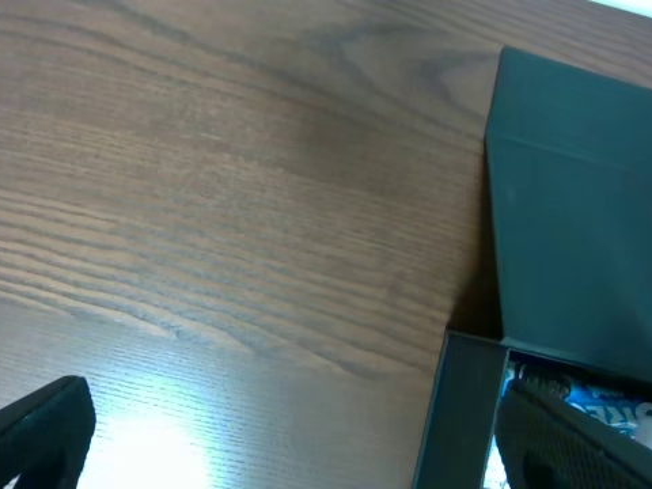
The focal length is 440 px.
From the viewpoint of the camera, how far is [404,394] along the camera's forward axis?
0.345 m

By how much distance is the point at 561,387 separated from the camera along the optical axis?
1.049 ft

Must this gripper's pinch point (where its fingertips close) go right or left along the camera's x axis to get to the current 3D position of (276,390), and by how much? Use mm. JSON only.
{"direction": "left", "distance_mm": 30}

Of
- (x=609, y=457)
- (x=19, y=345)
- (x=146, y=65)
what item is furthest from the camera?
(x=146, y=65)

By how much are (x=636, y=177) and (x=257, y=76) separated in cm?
32.6

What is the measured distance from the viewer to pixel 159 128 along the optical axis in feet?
1.074

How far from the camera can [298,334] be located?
0.334m

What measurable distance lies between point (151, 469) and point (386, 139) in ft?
1.006

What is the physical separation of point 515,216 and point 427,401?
155mm

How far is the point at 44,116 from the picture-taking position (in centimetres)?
31.3

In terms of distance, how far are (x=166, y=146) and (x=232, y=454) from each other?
23.6 centimetres

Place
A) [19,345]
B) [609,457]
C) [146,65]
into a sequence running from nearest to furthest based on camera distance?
[609,457], [19,345], [146,65]

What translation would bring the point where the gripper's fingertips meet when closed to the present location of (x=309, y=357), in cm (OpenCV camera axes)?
(-0.5, 5.2, 24.0)

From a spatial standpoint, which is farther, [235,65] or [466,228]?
[466,228]

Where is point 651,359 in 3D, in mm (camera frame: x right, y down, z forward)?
(204, 73, 292)

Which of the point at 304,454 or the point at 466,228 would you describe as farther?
the point at 466,228

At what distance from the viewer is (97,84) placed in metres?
0.322

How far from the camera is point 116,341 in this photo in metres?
0.311

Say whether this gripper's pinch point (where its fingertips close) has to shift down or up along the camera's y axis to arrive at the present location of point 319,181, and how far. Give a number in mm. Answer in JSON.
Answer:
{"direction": "up", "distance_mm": 83}

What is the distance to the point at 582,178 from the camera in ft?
1.219

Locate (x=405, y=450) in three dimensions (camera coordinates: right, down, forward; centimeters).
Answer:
(6.0, 15.8, 34.3)

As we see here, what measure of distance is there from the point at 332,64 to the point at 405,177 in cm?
10.8

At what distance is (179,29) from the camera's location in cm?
33.5

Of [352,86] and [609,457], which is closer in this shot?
[609,457]

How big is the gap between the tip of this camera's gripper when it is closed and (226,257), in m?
0.245

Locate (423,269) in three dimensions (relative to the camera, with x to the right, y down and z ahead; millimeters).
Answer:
(75, 20, 354)

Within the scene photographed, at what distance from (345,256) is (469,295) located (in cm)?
10.4
